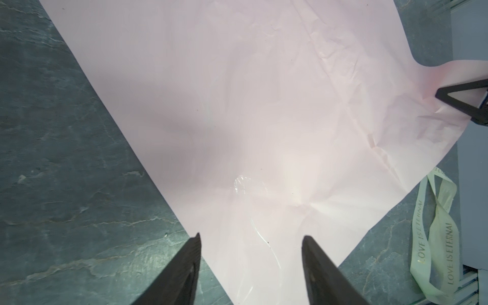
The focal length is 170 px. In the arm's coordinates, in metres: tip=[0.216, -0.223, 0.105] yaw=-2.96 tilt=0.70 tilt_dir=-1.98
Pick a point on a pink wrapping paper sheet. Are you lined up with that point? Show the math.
Pink wrapping paper sheet: at (251, 105)
Spot straight below the gripper: (207, 211)
Offset right in the image ≈ 0.048 m
Offset up in the image ≈ 0.109 m
Image right, in the arm's axes = (cos(yaw), sin(yaw)) = (cos(-2.96), sin(-2.96)) = (-0.984, -0.181)
Image up, in the arm's axes = (-sin(yaw), cos(yaw)) = (0.181, -0.984)
Move = offset right × image right + offset up × image up = 0.048 × (-0.984, -0.181) + 0.109 × (0.181, -0.984) = (-0.028, -0.116) m
Goal = tip + move = (0.216, -0.223) + (-0.028, -0.116) = (0.188, -0.339) m
Length of the move = √((-0.028)² + (-0.116)²) = 0.119 m
Lined up (within 0.02 m)? 0.119 ≥ 0.02, so no
